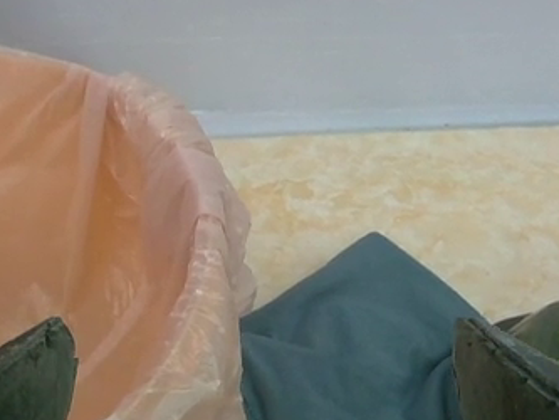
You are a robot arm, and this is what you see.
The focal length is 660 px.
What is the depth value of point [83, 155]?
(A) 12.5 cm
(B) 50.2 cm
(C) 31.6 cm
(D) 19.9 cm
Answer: (C) 31.6 cm
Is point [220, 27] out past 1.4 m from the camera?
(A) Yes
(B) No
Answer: (B) No
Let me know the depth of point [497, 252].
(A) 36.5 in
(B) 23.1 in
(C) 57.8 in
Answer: (B) 23.1 in
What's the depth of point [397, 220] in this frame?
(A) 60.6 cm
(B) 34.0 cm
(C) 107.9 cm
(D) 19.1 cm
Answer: (A) 60.6 cm
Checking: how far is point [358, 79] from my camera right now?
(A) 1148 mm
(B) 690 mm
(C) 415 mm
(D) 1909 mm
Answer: (B) 690 mm
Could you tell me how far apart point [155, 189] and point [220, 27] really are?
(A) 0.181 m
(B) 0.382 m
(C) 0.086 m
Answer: (B) 0.382 m
